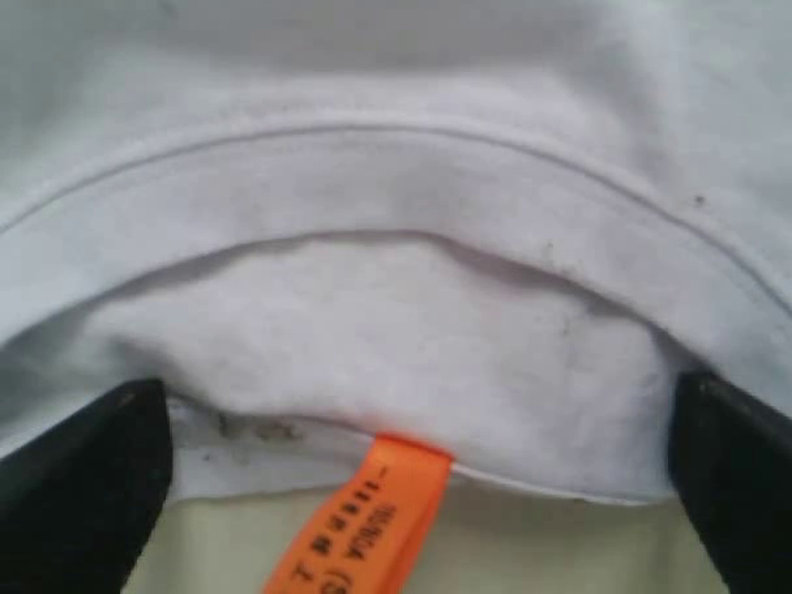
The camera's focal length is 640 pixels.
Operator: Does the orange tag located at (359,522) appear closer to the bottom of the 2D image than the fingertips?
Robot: Yes.
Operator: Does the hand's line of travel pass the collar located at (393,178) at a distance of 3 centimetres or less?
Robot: No.
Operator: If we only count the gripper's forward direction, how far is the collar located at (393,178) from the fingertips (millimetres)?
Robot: ~10 millimetres.
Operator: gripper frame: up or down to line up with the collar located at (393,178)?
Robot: Up.
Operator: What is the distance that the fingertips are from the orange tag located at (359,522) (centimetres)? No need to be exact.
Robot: ~3 centimetres.
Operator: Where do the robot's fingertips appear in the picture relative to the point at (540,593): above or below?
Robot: Above.
